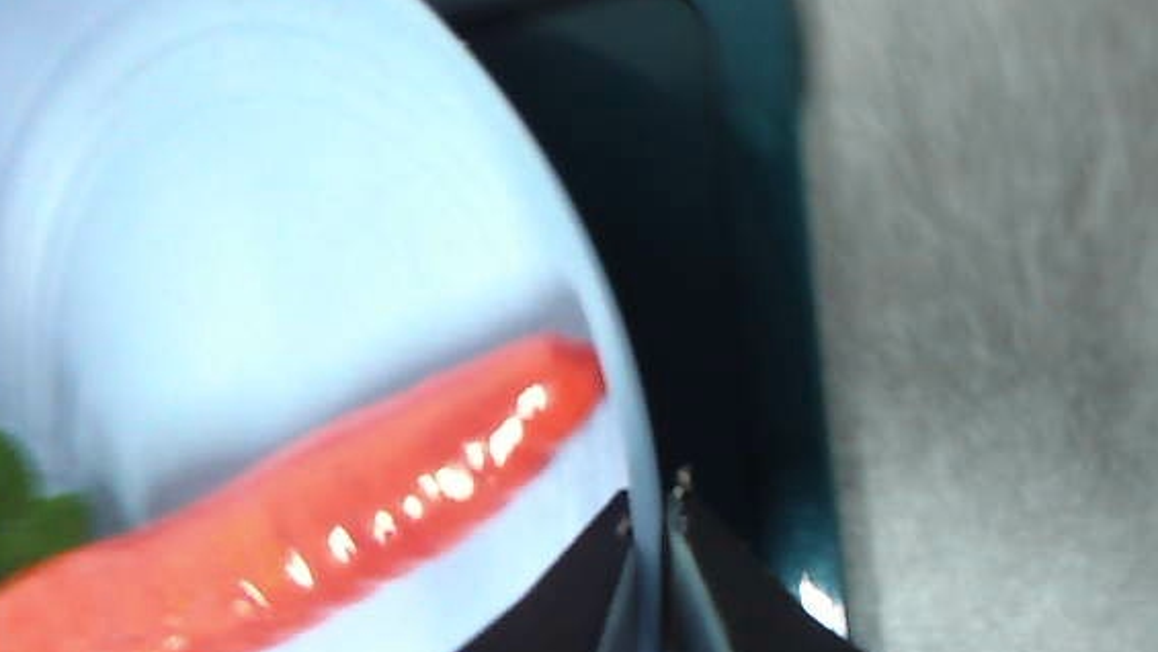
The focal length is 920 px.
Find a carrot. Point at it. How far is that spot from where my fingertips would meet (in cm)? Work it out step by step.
Where the fingertips would meet: at (661, 557), depth ≈ 12.3 cm
Carrot: at (134, 620), depth ≈ 16.0 cm
Forward = object depth - fingertip depth = 16.0 - 12.3 = 3.7 cm
Right of the fingertips ≈ -9.1 cm
Down from the fingertips ≈ 1.9 cm
Total distance = √(forward² + right² + down²) = √(3.7² + (-9.1)² + 1.9²) = 10.0 cm
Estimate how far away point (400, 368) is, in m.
0.168
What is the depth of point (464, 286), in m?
0.159
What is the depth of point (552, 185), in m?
0.132
